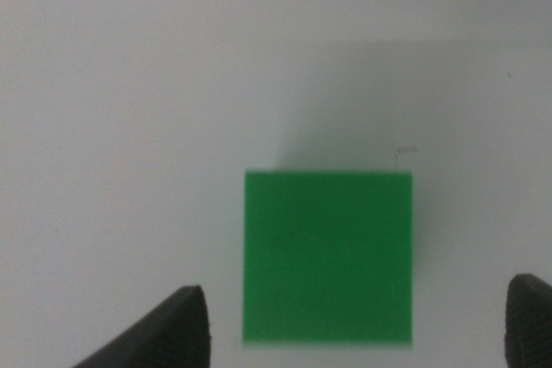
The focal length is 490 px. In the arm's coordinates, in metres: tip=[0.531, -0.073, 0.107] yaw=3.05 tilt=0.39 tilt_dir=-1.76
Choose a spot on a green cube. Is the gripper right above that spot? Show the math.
Green cube: at (327, 285)
Spot straight below the gripper: (356, 303)
Offset right in the image ≈ -0.009 m
Offset up in the image ≈ 0.005 m
Image right, in the arm's axes = (cos(yaw), sin(yaw)) = (cos(3.05), sin(3.05)) = (-0.996, 0.091)
Image up, in the arm's axes = (-sin(yaw), cos(yaw)) = (-0.091, -0.996)
Move = offset right × image right + offset up × image up = -0.009 × (-0.996, 0.091) + 0.005 × (-0.091, -0.996) = (0.009, -0.006) m
Target = tip + move = (0.531, -0.073) + (0.009, -0.006) = (0.540, -0.079) m
Distance to move = √(0.009² + (-0.006)²) = 0.011 m
Lined up (within 0.02 m)? 0.011 < 0.02, so yes
